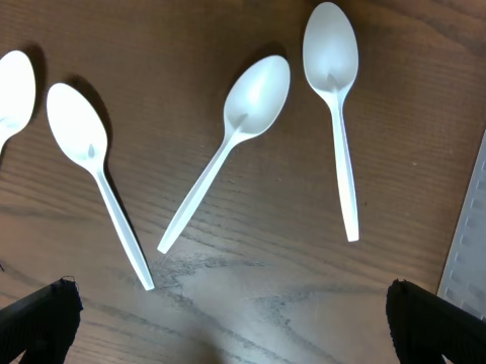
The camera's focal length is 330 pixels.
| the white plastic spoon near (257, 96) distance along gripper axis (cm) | 16.1 |
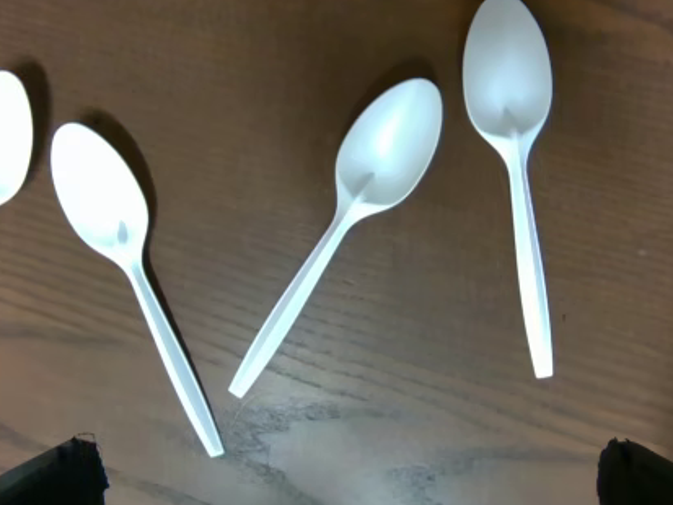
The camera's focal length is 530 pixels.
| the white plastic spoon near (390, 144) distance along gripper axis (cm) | 16.1 |
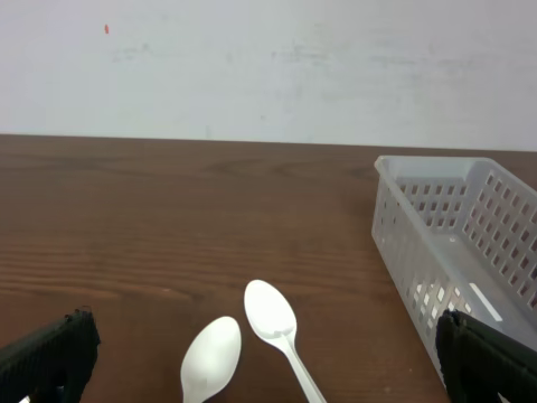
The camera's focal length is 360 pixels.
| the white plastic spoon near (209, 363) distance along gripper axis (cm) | 10.7 |
